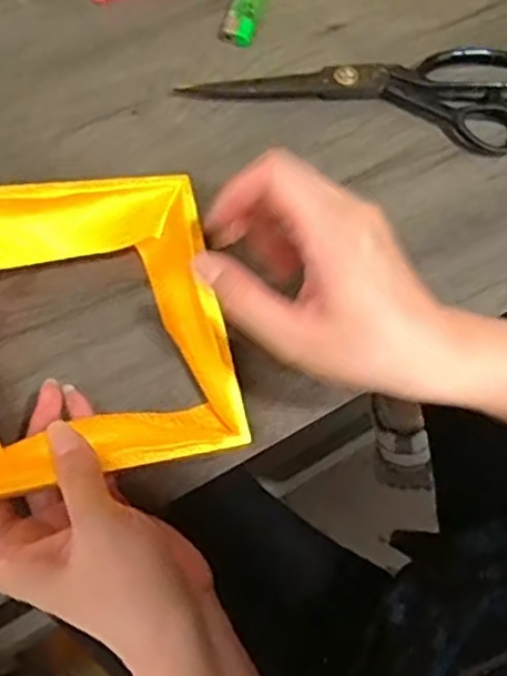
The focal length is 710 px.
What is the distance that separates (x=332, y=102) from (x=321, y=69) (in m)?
0.035

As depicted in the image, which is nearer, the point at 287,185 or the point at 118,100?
the point at 287,185

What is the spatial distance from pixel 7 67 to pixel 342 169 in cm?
25.0

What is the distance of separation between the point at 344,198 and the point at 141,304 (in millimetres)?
159

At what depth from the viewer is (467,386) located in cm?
34.5

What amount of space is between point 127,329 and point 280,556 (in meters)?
0.208

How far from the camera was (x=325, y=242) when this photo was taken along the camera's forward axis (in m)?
0.316

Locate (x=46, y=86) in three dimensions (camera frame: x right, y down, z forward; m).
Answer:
(-0.145, -0.177, 0.507)

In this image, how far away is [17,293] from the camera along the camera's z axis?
448 mm

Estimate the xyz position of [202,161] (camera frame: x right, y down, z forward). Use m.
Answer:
(-0.034, -0.119, 0.476)

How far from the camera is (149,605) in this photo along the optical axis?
32.4 centimetres

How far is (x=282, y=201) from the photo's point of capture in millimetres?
313

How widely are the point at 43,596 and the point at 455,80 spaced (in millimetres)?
400

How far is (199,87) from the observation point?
481mm

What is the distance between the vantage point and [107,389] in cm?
42.9

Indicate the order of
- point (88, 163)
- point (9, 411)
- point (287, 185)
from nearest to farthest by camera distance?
point (287, 185), point (9, 411), point (88, 163)

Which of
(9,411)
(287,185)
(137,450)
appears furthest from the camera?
(9,411)

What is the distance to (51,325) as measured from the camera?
1.451 feet

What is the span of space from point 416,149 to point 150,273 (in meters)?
0.195

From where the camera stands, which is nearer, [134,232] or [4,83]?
[134,232]

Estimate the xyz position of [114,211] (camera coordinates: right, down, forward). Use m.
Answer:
(-0.082, -0.076, 0.430)

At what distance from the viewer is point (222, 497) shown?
0.537m

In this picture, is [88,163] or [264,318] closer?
[264,318]
